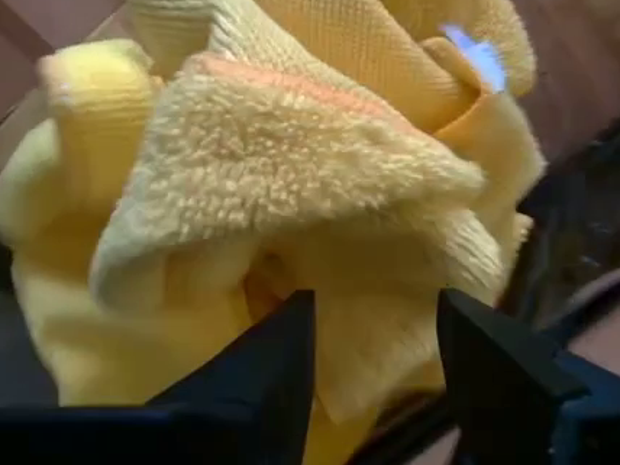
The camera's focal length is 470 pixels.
From where this photo was taken, how far away is point <509, 454>? No need to be exact. Write numbers in words. -> seventy-one millimetres
Measure point <561, 197> to point <509, 454>, straight line. No need to be exact. Write numbers in words. -> one hundred ninety-two millimetres
Point <399, 38> nearer to the lens than point <562, 93>? Answer yes or no. -> yes
Given point <561, 197> and point <549, 438>, return the one closer to the camera. -> point <549, 438>
i need the depth for point <593, 378>
No need to be exact. Write numbers in words. -> sixty-three millimetres
camera to point <523, 374> distance pls
No need to be exact. Write numbers in words. -> sixty-six millimetres
